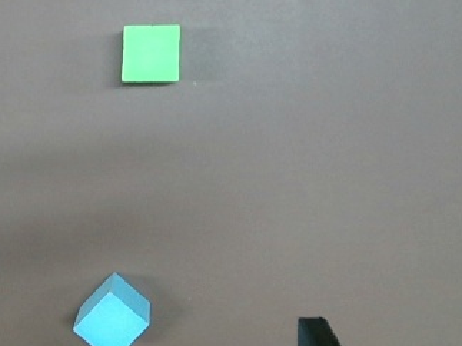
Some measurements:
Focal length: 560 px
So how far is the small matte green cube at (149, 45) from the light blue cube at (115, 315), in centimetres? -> 29.5 cm.
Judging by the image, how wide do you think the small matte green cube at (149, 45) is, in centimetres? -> 5.8 cm.
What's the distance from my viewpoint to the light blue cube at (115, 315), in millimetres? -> 605 mm.
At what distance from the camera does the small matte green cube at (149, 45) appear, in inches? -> 22.6 in.
